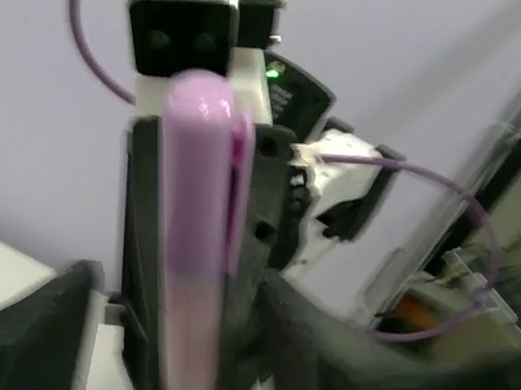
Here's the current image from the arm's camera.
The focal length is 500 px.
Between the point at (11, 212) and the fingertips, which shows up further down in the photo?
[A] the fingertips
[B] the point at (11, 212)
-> [A] the fingertips
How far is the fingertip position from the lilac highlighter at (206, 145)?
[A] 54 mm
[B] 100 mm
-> [A] 54 mm
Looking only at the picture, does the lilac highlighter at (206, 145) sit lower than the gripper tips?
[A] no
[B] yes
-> [A] no
